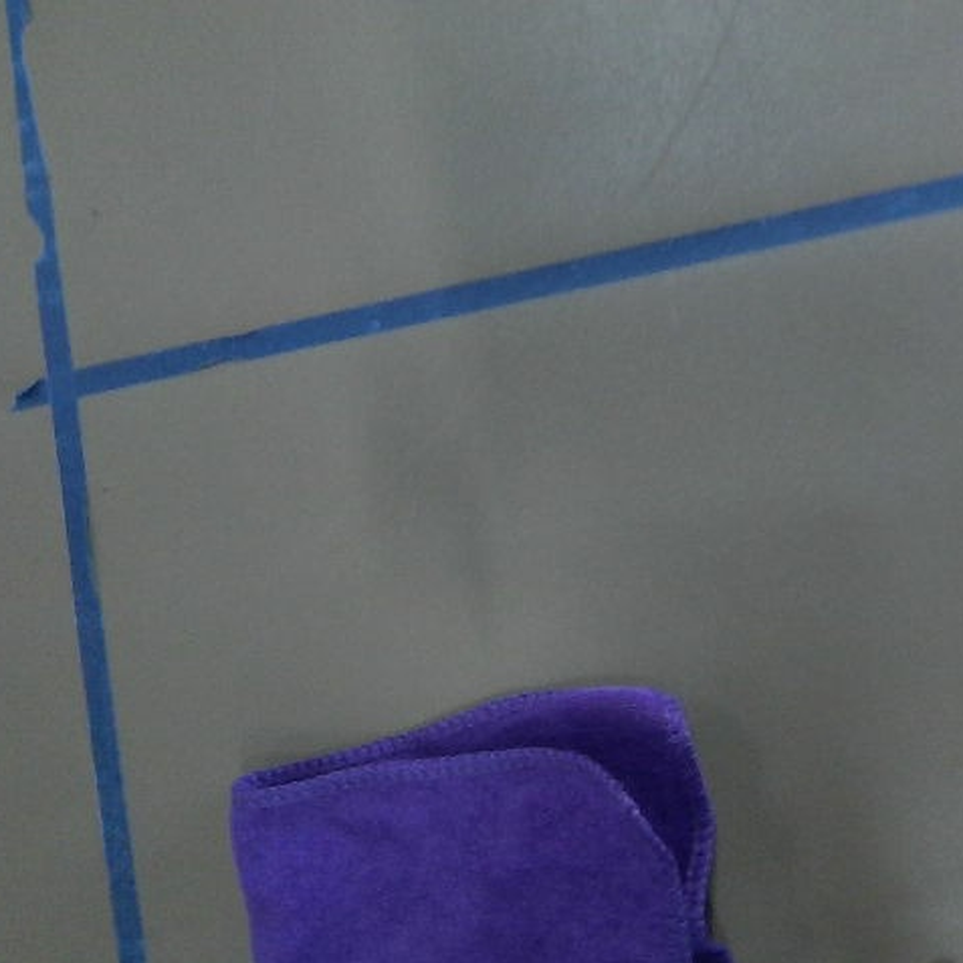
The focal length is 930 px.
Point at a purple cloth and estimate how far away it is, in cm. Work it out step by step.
Position in the image: (527, 832)
Edge pixels: (233, 828), (713, 828)
Size in pixels = 713 - 233 = 480 px
Real size ≈ 14.8 cm
Depth = focal length · real size / size in pixels = 930 · 14.8 / 480 = 28.7 cm
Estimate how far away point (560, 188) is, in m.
0.30
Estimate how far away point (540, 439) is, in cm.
29.3
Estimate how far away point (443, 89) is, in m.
0.30
